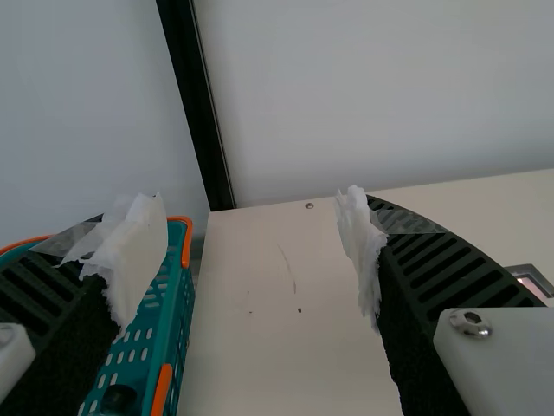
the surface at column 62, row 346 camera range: 7.6cm.
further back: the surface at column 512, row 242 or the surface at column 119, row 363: The surface at column 512, row 242.
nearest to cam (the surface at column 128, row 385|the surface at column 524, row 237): The surface at column 128, row 385.
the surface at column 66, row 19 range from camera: 45.2cm.
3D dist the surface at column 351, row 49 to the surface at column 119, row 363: 51.3cm.
